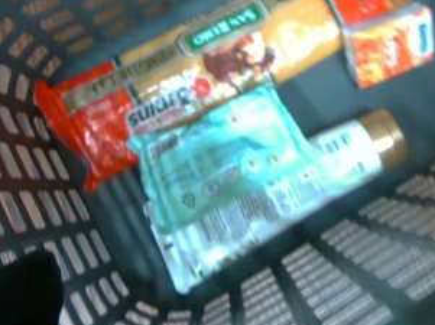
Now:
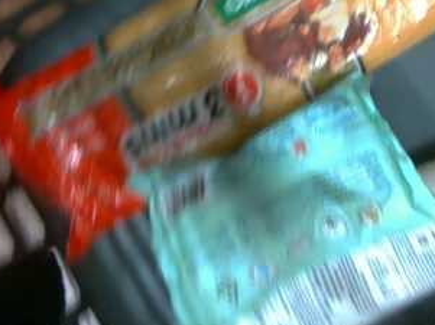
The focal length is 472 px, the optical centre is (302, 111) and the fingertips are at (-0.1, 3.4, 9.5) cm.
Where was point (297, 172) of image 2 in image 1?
[232, 133]
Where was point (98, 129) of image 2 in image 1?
[112, 109]
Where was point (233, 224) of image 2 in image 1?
[193, 161]
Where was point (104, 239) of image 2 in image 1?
[105, 190]
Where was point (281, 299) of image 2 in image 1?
[220, 216]
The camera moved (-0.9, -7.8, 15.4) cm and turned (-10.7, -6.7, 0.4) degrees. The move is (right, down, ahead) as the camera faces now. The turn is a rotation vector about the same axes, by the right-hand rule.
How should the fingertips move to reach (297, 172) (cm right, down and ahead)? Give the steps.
Match in image 1: (232, 133)
Lens distortion: small
Without the rotation = (232, 133) rotated by (10.7, 6.7, -0.4) degrees = (287, 45)
Disparity in y = 45 - 172 = -127 px
Pixels from centre = 45 - 111 = -66 px
Depth = (focal length * move down - pixels from centre * move ahead) / disparity = (472 * (-7.8) - (-66) * 15.4) / (-127) = (-3681.6 - (-1016.4)) / (-127) = -2665.2 / (-127) = 21.0 cm
Right of the camera = (x - centre x) * depth / focal length = (297 - 302) * 21.0 / 472 = -0.2 cm
Down from the camera = (y - centre y) * depth / focal length = (172 - 111) * 21.0 / 472 = 2.7 cm
From the fingertips = (right, down, depth) - fingertips = (-0.2, 2.7, 21.0) - (-0.1, 3.4, 9.5) = (-0.1, -0.7, 11.5) cm
Between the fingers? no
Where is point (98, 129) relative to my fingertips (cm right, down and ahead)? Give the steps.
Match in image 1: (112, 109)
Lens distortion: small
Without the rotation = (112, 109) rotated by (10.7, 6.7, -0.4) degrees = (171, 23)
Disparity in y = 23 - 129 = -106 px
Pixels from centre = 23 - 111 = -88 px
Depth = (focal length * move down - pixels from centre * move ahead) / disparity = (472 * (-7.8) - (-88) * 15.4) / (-106) = (-3681.6 - (-1355.2)) / (-106) = -2326.4 / (-106) = 21.9 cm
Right of the camera = (x - centre x) * depth / focal length = (98 - 302) * 21.9 / 472 = -9.5 cm
Down from the camera = (y - centre y) * depth / focal length = (129 - 111) * 21.9 / 472 = 0.8 cm
From the fingertips = (right, down, depth) - fingertips = (-9.5, 0.8, 21.9) - (-0.1, 3.4, 9.5) = (-9.4, -2.6, 12.4) cm
Between the fingers? no
